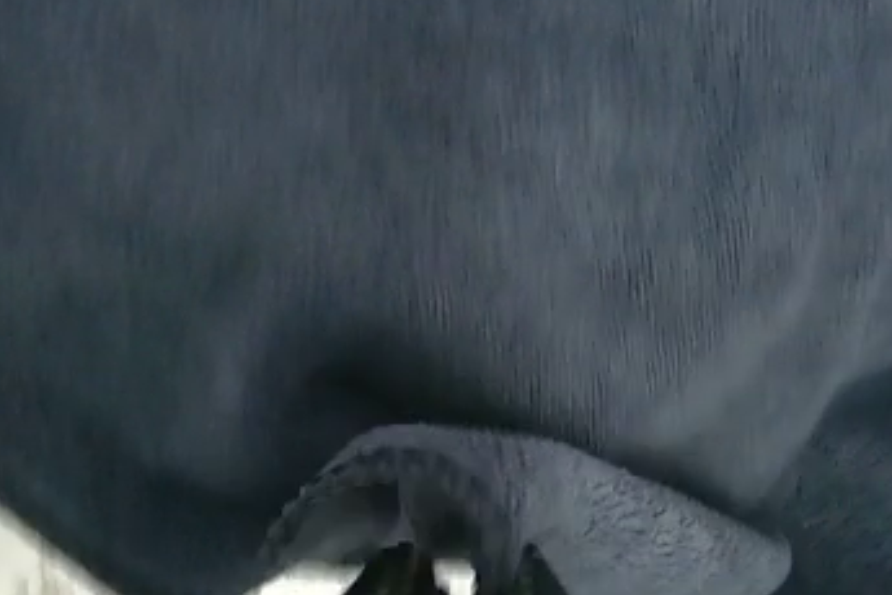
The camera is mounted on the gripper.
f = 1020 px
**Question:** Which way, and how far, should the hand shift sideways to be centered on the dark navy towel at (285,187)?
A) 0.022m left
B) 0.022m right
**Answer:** A

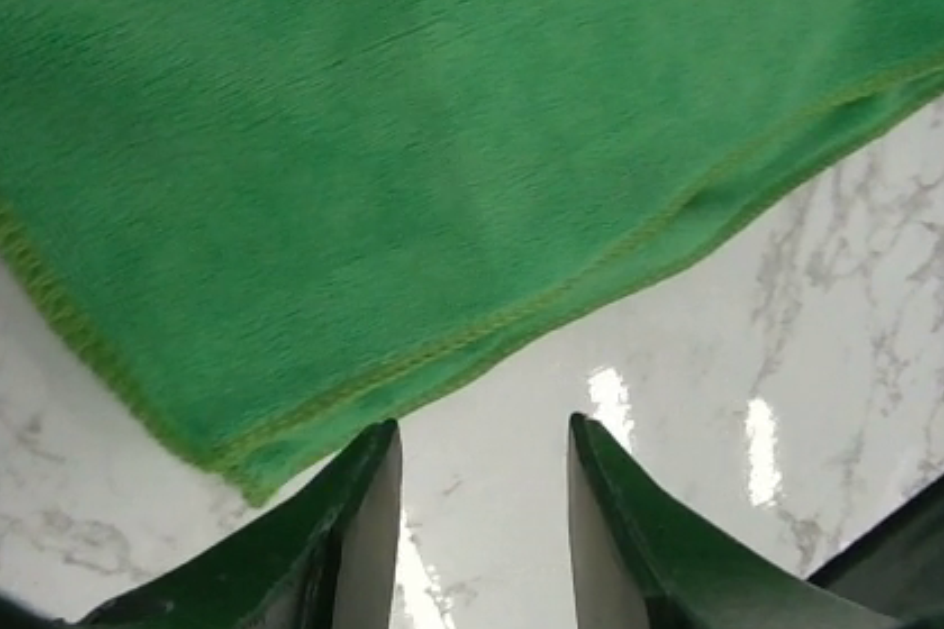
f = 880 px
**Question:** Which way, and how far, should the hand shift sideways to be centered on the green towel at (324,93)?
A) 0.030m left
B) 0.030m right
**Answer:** A

